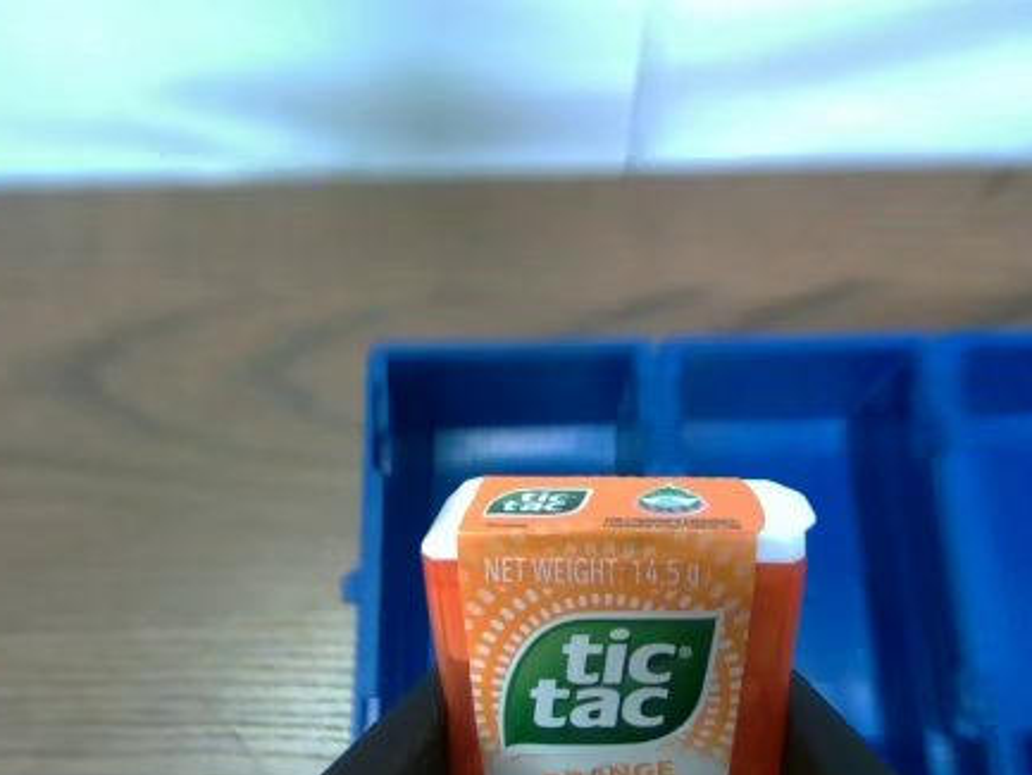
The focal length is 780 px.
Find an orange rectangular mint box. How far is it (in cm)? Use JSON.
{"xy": [613, 583], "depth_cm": 6.9}
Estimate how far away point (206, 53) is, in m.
0.281
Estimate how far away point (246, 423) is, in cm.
33.1
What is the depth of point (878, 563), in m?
0.304
